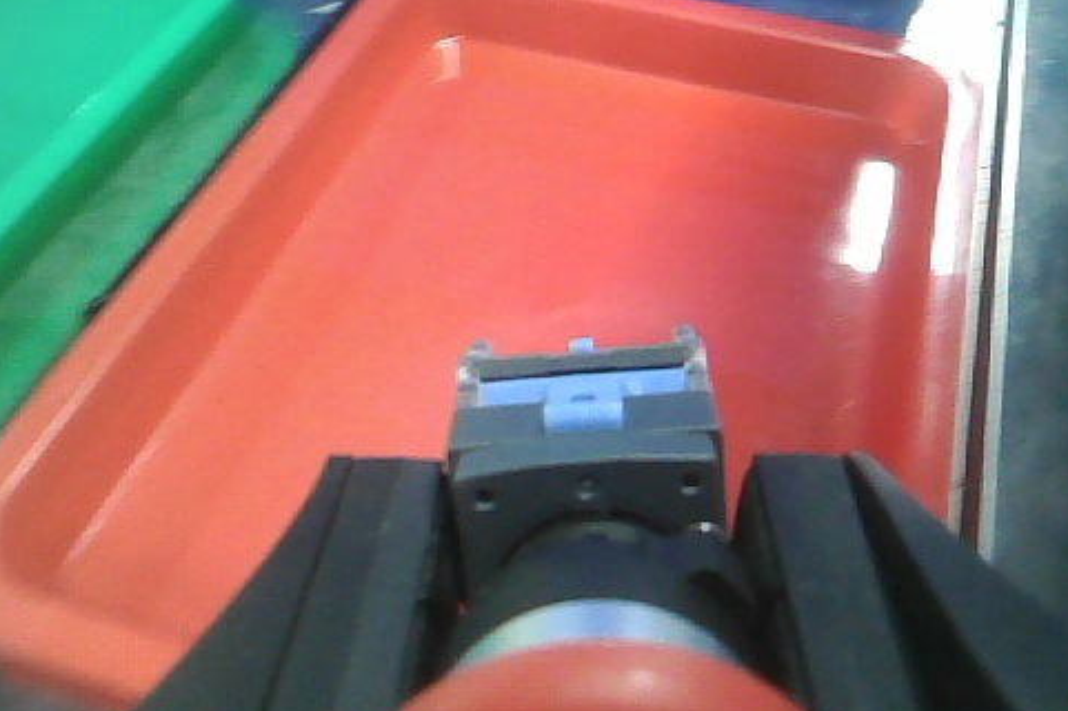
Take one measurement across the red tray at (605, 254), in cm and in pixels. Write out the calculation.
True size ≈ 32.3 cm
Endpoints: (43, 387), (975, 168)
Size in pixels = √((975 - 43)² + (387 - 168)²) = 957 px
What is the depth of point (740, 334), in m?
0.386
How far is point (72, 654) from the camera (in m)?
0.273
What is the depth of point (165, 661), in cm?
27.0
